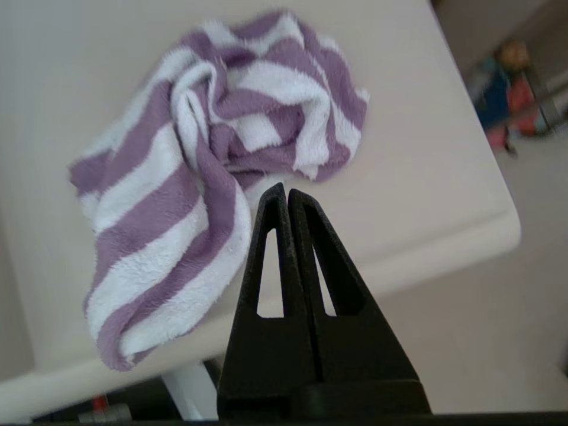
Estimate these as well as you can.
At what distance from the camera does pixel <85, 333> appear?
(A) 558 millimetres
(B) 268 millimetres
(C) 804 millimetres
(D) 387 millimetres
(B) 268 millimetres
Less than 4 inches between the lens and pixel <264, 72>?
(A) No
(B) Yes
(A) No
